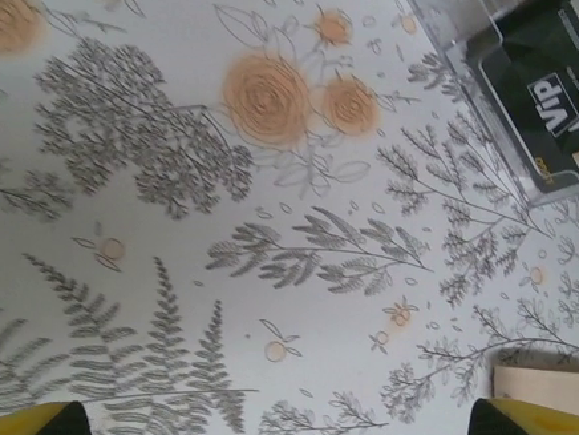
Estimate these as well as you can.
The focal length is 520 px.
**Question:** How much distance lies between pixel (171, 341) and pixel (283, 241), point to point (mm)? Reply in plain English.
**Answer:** ~60 mm

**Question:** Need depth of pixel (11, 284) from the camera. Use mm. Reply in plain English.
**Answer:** The camera is 163 mm from pixel (11, 284).

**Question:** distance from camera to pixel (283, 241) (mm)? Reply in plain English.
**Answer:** 213 mm, roughly.

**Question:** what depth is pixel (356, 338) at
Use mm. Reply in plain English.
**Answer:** Its depth is about 220 mm.

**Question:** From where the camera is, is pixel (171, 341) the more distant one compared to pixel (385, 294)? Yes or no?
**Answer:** No.

